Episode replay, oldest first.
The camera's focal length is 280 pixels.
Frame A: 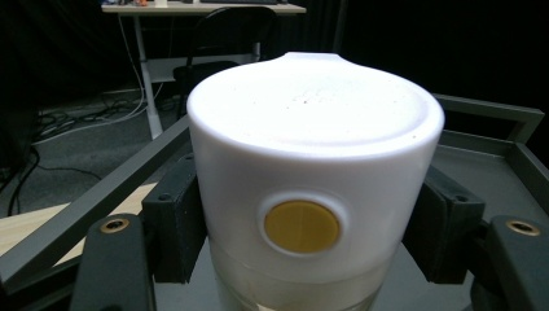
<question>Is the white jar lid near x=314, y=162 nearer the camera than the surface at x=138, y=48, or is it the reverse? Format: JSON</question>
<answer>{"value": "white jar lid near x=314, y=162"}</answer>
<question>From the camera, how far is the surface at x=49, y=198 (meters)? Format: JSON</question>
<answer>{"value_m": 1.29}</answer>
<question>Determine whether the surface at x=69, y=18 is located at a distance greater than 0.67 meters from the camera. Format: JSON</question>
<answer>{"value": true}</answer>
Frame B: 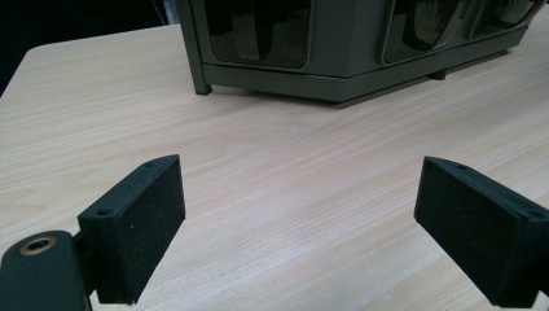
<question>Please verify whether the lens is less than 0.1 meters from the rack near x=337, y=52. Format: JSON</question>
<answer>{"value": false}</answer>
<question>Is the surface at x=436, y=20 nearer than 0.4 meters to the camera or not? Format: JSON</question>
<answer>{"value": true}</answer>
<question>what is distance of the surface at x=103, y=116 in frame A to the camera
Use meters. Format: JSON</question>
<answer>{"value_m": 2.02}</answer>
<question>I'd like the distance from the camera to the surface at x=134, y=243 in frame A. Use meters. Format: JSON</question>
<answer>{"value_m": 0.06}</answer>
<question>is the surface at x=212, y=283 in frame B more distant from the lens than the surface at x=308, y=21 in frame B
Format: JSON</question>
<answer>{"value": false}</answer>
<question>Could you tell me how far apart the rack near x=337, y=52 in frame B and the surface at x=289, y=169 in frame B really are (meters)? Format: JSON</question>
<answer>{"value_m": 0.10}</answer>
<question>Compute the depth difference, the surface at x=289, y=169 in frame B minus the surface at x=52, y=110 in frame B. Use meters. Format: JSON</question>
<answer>{"value_m": -0.07}</answer>
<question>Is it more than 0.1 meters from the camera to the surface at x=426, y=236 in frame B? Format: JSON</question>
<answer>{"value": true}</answer>
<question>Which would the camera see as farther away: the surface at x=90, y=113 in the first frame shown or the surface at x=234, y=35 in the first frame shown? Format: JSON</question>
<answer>{"value": "surface at x=90, y=113 in the first frame shown"}</answer>
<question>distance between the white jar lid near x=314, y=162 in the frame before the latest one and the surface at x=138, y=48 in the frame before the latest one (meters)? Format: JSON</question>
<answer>{"value_m": 2.49}</answer>
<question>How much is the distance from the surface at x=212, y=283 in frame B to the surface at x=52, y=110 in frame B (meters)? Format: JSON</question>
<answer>{"value_m": 0.25}</answer>
